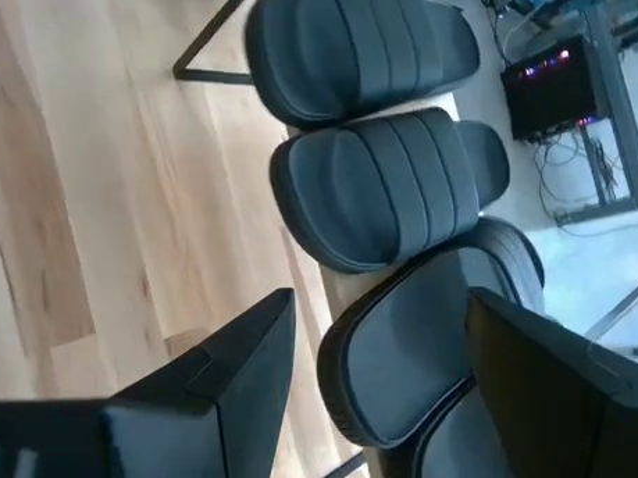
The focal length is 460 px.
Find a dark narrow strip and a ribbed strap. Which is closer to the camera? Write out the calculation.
Dark narrow strip: pixel (617, 313), depth ≈ 327.9 cm
Ribbed strap: pixel (416, 152), depth ≈ 29.5 cm
Comparison: 29.5 < 327.9
Closer to the camera: ribbed strap
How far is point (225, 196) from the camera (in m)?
0.413
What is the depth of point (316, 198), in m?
0.254
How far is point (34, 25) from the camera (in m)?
0.333
